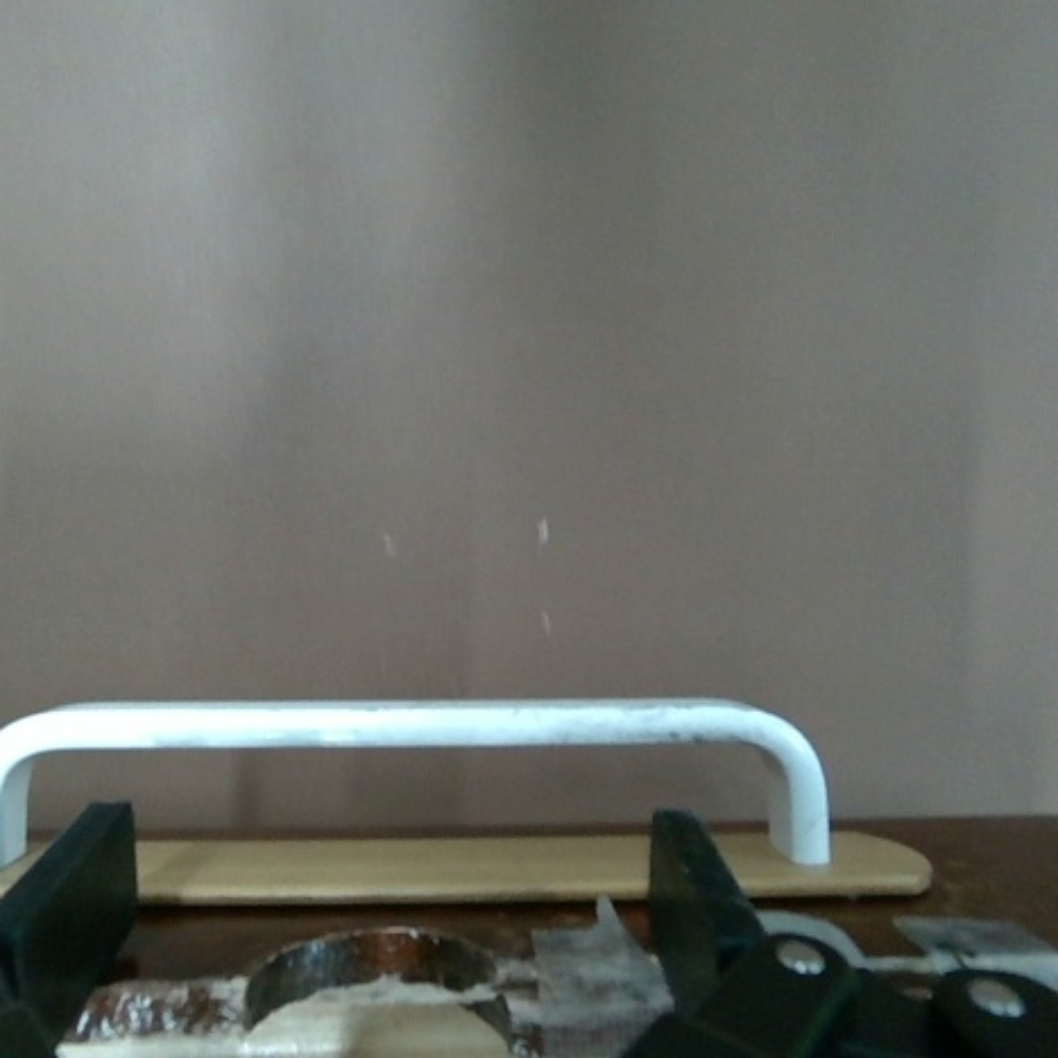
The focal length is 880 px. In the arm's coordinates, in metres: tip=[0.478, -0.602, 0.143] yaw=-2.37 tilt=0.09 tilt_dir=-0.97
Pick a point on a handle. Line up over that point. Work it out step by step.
Handle: pixel (393, 721)
Spot straight below the gripper: (412, 698)
Gap right in the picture ≈ -0.001 m
Gap up in the picture ≈ 0.019 m (as if seen from straight overhead; perspective puts the point's pixel below the landing spot)
Picture right, in the arm's axes = (cos(yaw), sin(yaw)) = (cos(-2.37), sin(-2.37)) = (-0.717, -0.697)
Picture up, in the arm's axes = (-sin(yaw), cos(yaw)) = (0.697, -0.717)
Move = gap right · picture right + gap up · picture up = -0.001 · (-0.717, -0.697) + 0.019 · (0.697, -0.717) = (0.014, -0.013) m
Goal = tip + move = (0.478, -0.602) + (0.014, -0.013) = (0.492, -0.615) m
Distance to move = √(0.014² + (-0.013)²) = 0.019 m
Lined up before the move (within 0.02 m)? 0.019 < 0.02, so yes
